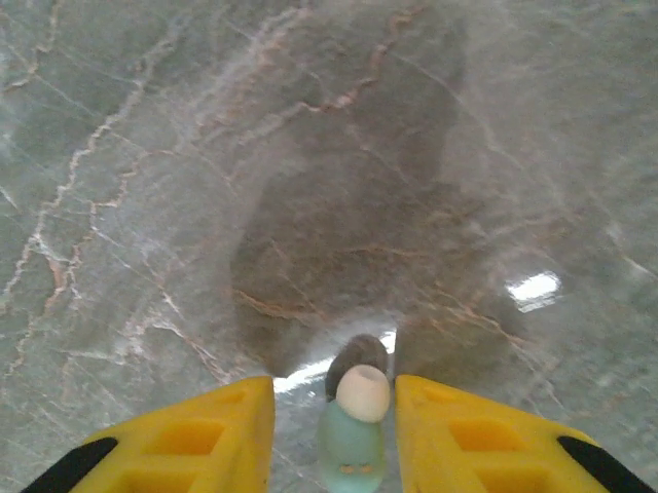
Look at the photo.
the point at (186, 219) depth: 0.086 m
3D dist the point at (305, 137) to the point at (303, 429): 0.075 m
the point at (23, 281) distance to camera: 0.096 m
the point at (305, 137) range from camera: 0.077 m
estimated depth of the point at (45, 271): 0.095 m
